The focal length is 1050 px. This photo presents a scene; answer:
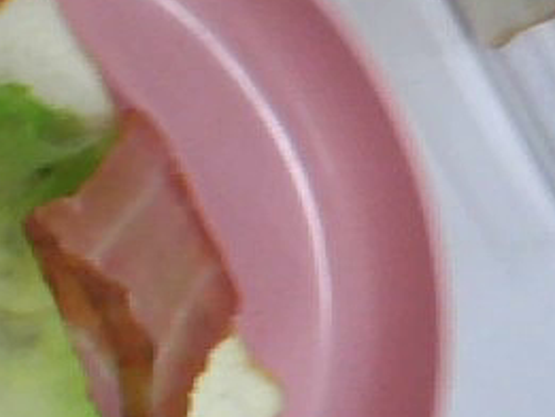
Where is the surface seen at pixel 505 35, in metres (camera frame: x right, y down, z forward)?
(0.057, -0.044, 0.278)

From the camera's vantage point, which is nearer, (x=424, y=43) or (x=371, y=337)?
(x=371, y=337)

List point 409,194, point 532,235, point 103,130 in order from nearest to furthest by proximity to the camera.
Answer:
point 103,130 → point 409,194 → point 532,235

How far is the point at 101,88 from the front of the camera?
0.21 metres

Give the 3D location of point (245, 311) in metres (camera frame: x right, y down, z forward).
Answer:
(-0.008, 0.024, 0.249)

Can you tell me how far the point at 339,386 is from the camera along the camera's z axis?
255 mm

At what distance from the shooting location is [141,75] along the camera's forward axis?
9.22 inches

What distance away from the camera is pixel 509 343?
29.8 centimetres

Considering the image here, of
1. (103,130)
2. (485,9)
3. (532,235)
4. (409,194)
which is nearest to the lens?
(103,130)

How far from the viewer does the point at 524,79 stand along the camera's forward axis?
294 mm

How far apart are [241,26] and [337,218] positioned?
51 mm

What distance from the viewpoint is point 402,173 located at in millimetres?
242

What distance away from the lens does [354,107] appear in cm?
24.1

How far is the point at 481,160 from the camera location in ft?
0.96

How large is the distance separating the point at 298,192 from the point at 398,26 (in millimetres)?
58

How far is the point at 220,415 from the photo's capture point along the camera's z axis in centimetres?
22.7

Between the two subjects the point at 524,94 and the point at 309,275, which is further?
the point at 524,94

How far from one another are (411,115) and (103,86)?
9.7 cm

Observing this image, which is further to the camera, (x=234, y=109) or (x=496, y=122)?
(x=496, y=122)

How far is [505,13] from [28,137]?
0.430 feet

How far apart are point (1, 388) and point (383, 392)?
0.09 meters

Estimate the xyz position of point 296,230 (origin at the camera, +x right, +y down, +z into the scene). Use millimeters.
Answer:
(4, 5, 253)

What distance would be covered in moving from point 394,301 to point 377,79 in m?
0.05
